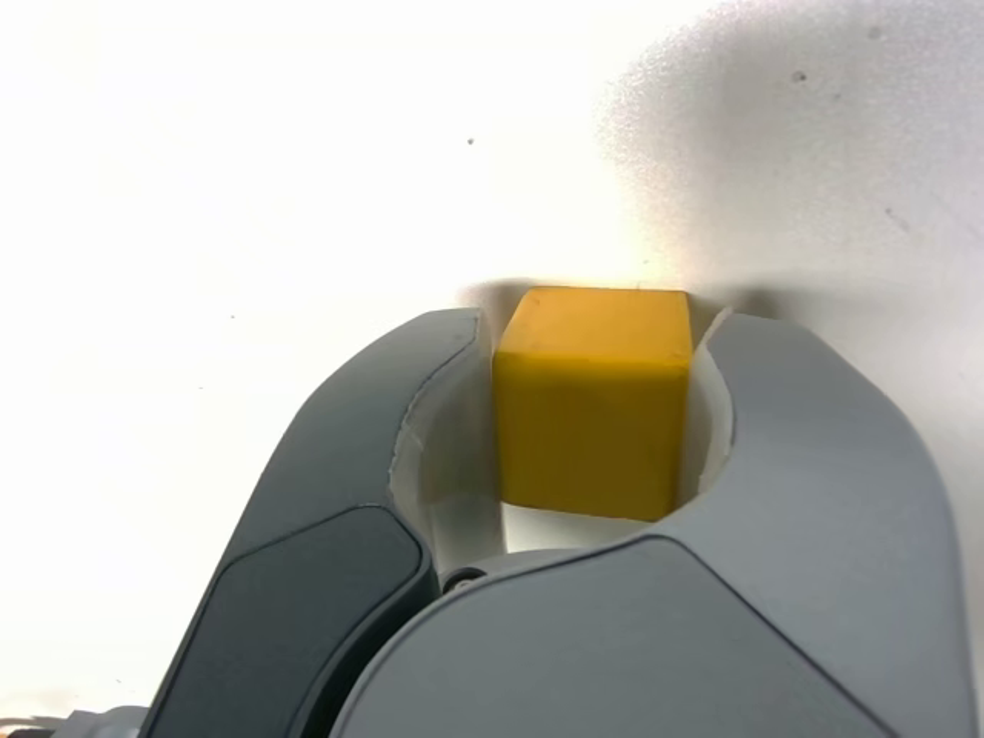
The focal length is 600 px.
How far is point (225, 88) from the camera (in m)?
0.150
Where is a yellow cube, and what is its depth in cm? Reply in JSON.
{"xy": [592, 362], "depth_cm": 11.5}
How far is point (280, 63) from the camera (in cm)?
14.4
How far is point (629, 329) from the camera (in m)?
0.125
